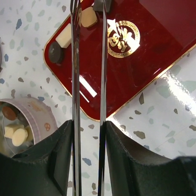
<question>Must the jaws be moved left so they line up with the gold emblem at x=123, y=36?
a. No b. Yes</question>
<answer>a. No</answer>
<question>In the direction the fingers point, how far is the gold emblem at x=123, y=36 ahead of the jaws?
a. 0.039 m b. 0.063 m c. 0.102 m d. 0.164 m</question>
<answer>d. 0.164 m</answer>
